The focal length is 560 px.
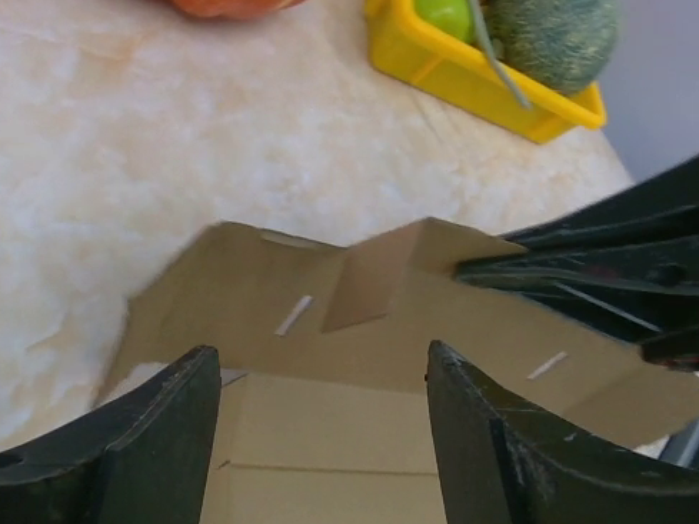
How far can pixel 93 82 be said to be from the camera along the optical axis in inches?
12.61

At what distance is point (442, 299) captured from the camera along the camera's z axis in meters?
0.242

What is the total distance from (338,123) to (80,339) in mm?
249

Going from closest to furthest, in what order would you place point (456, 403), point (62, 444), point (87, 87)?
point (62, 444)
point (456, 403)
point (87, 87)

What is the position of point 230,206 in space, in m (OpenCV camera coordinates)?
(-0.073, -0.034, 0.341)

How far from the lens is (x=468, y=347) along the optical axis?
0.274m

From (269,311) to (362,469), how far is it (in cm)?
13.0

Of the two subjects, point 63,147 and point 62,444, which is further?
point 63,147

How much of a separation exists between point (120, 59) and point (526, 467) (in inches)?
13.53

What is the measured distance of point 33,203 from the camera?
0.896 ft

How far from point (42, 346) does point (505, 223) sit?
38.1 cm

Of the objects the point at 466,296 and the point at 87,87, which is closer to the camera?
the point at 466,296

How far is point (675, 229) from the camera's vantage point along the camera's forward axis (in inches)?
7.26

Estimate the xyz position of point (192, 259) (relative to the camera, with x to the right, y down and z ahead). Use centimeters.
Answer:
(-6.0, -0.1, 21.0)

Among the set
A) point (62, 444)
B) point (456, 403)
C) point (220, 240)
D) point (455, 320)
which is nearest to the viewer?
point (62, 444)

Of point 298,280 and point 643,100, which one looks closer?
point 298,280

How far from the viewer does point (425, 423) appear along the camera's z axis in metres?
0.355

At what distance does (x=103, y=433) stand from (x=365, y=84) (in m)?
0.420

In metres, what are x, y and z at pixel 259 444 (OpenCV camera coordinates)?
(-0.048, 0.097, 0.289)

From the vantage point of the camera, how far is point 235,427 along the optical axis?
0.285m

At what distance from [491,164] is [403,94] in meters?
0.105

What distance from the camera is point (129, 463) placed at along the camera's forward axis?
3.10 inches

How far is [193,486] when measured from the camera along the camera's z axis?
11.5 cm
